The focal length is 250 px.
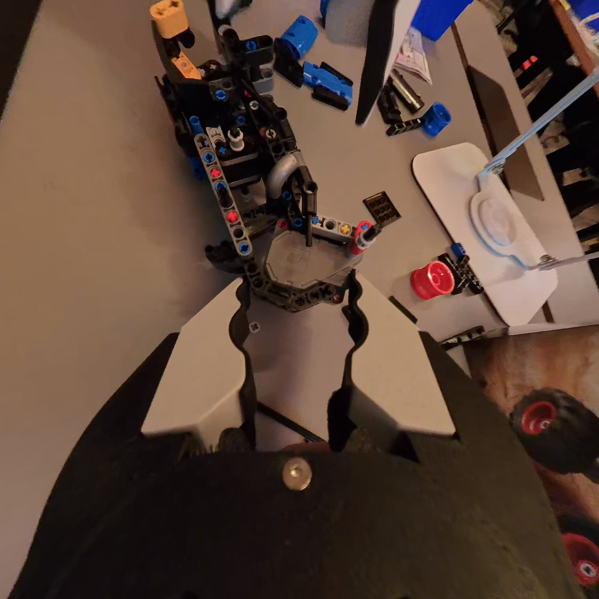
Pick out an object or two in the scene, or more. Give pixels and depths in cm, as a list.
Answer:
- long grey beam [223, 191]: 12.0 cm

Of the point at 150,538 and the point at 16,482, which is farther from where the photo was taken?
the point at 16,482

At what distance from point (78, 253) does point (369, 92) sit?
0.633 ft

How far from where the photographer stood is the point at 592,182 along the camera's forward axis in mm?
1480

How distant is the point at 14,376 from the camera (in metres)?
0.115

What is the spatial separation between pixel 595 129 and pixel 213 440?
6.675 feet

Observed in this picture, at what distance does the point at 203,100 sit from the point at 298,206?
71 mm

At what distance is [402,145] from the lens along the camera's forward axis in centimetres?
29.0

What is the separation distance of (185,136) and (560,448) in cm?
31.2

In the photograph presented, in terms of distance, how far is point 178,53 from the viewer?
127 millimetres

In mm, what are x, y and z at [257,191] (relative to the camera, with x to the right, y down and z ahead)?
(-31, -81, 188)

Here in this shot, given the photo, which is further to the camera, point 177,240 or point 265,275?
point 177,240

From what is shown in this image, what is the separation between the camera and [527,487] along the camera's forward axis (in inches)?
2.01

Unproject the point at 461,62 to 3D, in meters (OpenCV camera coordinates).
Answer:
(0.273, -0.401, 0.425)

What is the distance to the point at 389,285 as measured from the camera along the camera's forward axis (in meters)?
0.223

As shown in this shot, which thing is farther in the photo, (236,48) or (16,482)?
(236,48)

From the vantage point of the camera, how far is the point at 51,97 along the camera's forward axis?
15.4cm

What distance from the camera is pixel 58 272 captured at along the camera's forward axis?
0.132 m
